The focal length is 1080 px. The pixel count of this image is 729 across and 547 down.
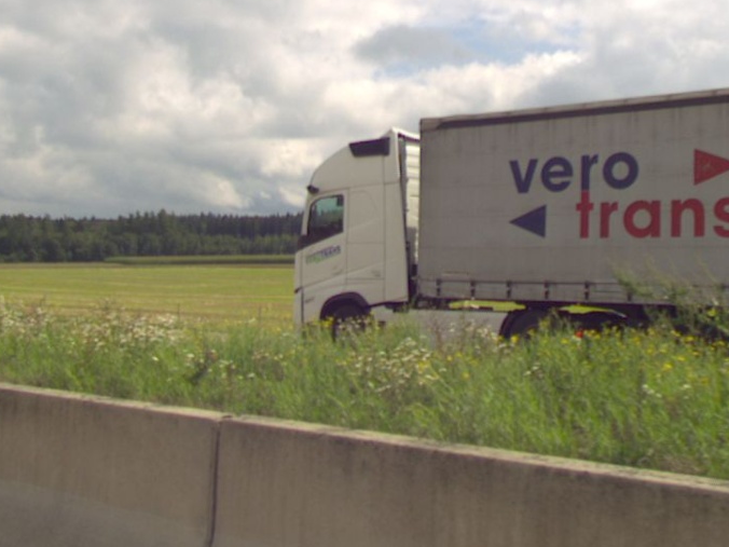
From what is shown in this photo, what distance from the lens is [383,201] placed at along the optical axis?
732 inches

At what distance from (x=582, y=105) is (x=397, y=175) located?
3.58 metres

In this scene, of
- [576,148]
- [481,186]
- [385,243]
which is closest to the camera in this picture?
[576,148]

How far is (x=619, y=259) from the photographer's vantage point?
5015 mm

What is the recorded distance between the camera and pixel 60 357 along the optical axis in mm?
6977

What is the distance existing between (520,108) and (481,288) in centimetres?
279

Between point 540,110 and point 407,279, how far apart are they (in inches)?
139

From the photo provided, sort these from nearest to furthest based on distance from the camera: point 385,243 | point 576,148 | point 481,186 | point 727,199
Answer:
point 727,199 → point 576,148 → point 481,186 → point 385,243

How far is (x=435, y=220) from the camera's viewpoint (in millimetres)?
17587

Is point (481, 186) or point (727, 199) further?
point (481, 186)

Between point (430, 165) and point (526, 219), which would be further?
point (430, 165)

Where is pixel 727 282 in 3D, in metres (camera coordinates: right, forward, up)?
(4.82, 14.55, -0.09)

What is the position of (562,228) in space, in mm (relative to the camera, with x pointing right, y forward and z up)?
(2939, 16080, 665)

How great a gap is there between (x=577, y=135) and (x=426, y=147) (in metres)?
2.86

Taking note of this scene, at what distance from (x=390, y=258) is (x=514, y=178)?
2.70 m

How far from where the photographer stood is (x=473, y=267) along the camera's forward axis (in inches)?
673

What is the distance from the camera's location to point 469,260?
1715 centimetres

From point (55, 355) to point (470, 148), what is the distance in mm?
11261

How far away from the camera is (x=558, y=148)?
53.0 ft

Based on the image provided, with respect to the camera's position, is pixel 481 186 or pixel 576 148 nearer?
pixel 576 148

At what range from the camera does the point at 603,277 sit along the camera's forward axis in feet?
51.9

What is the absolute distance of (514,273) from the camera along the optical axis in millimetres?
16547

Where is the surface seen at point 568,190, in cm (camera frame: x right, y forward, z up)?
(302, 1603, 121)
